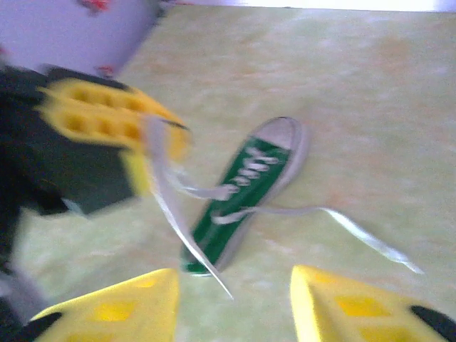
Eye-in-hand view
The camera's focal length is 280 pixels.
### How much does the wrist need to advance for the fingertips to be even with the shoe at (249, 189)? Give it in cm. Roughly is fine. Reply in plain English.
Something like 26 centimetres.

### What's the sideways correction so the jaws line up with the shoe at (249, 189)? Give it in cm. Roughly is fine. Reply in plain English.
2 centimetres right to line up with the shoe at (249, 189).

